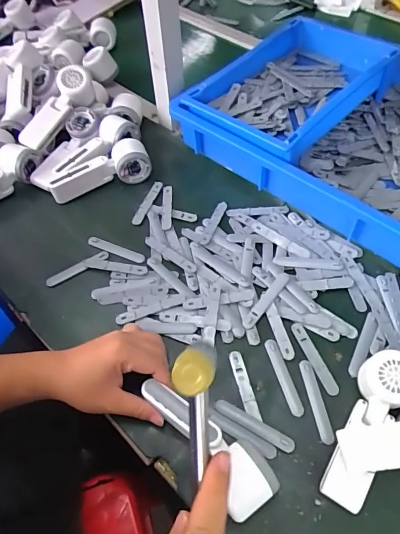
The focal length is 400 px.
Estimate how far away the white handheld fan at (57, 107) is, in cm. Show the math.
Edges: (86, 70), (35, 151)
True size ≈ 17.5 cm
Apparent size = √((86 - 35)² + (151 - 70)²) = 96 px
Distance = focal length · true size / apparent size = 400 · 17.5 / 96 = 72.9 cm
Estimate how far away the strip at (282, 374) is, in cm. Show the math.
Edges: (268, 339), (300, 417)
True size ≈ 10.3 cm
Apparent size = √((300 - 268)² + (417 - 339)²) = 84 px
Distance = focal length · true size / apparent size = 400 · 10.3 / 84 = 49.0 cm
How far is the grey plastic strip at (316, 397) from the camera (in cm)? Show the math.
Edges: (303, 360), (330, 445)
True size ≈ 10.5 cm
Apparent size = √((330 - 303)² + (445 - 360)²) = 89 px
Distance = focal length · true size / apparent size = 400 · 10.5 / 89 = 47.2 cm
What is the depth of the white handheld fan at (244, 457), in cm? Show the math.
Edges: (149, 379), (250, 517)
True size ≈ 18.0 cm
Apparent size = √((250 - 149)² + (517 - 379)²) = 171 px
Distance = focal length · true size / apparent size = 400 · 18.0 / 171 = 42.1 cm
